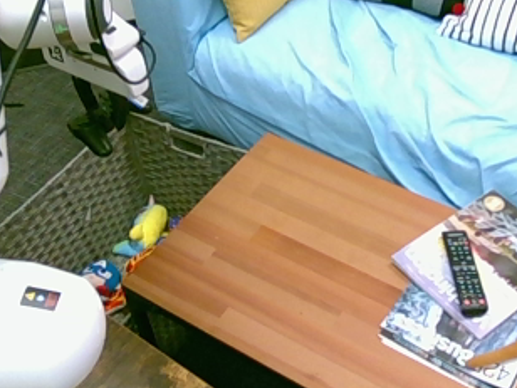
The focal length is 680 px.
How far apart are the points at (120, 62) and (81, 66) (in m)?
0.10
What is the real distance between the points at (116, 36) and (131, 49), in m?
0.03
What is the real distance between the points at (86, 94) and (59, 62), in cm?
7.0
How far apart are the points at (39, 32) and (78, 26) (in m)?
0.05
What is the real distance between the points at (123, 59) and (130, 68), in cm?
1.7
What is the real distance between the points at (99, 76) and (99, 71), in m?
0.01
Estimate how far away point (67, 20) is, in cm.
91.3
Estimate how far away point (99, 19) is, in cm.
93.2
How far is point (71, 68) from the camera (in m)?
1.13
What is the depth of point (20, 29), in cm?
90.6
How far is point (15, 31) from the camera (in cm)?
90.5
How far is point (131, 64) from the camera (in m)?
1.06
